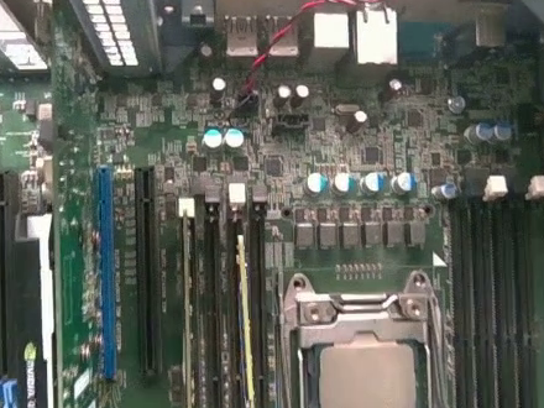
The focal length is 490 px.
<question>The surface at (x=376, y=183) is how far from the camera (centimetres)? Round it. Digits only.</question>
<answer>23</answer>
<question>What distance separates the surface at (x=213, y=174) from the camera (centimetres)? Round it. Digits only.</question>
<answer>22</answer>
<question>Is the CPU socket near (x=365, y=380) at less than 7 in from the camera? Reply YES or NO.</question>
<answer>NO.</answer>
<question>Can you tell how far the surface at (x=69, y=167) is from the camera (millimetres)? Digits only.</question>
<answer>156</answer>
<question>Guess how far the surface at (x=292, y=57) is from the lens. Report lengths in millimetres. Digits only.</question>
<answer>220</answer>
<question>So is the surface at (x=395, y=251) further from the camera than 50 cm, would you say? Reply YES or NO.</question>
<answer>NO.</answer>
